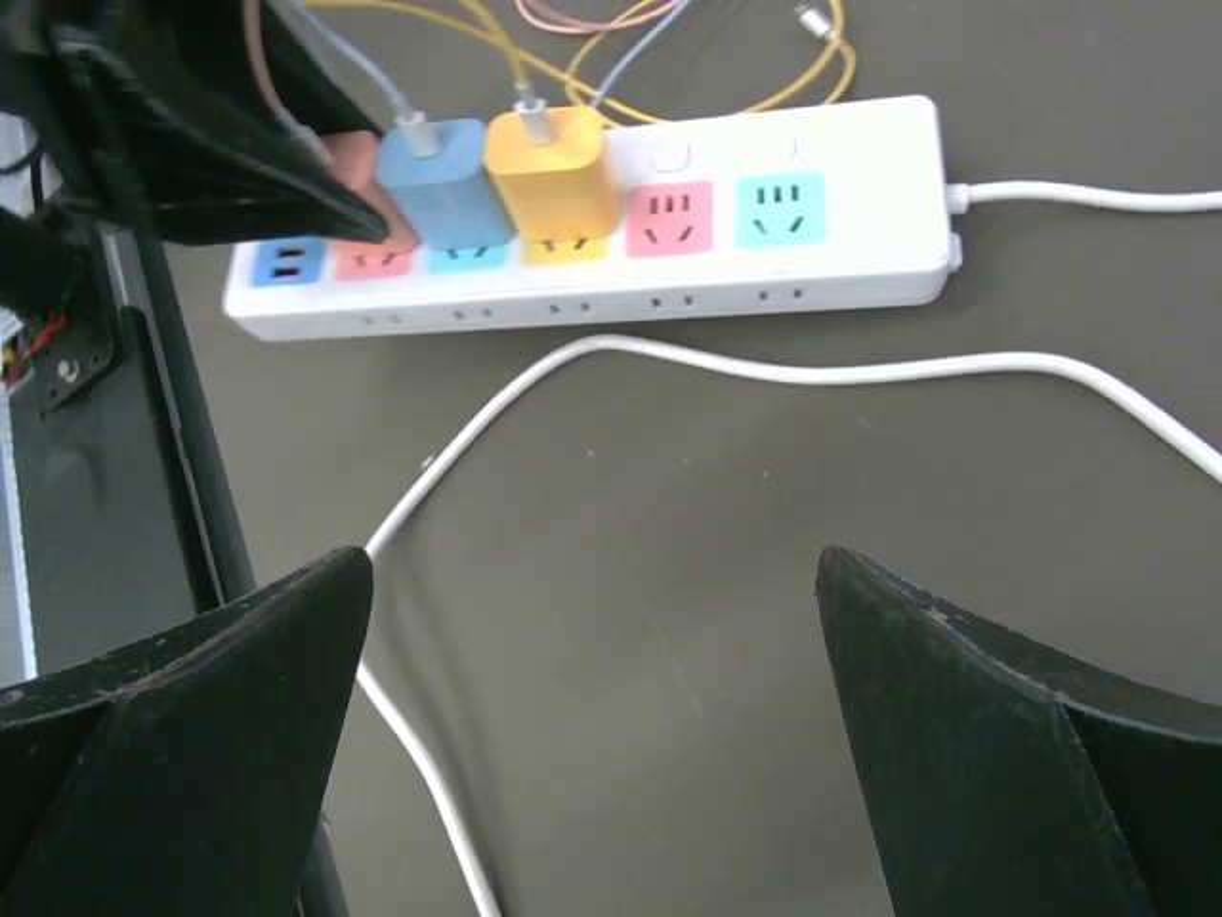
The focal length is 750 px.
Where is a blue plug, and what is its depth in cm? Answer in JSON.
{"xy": [443, 191], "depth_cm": 27.2}
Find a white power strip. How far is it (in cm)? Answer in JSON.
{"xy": [799, 209], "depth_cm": 28.2}
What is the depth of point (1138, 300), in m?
0.271
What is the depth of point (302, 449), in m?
0.409
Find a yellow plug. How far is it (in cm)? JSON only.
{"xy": [558, 190], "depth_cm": 26.8}
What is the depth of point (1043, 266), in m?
0.287
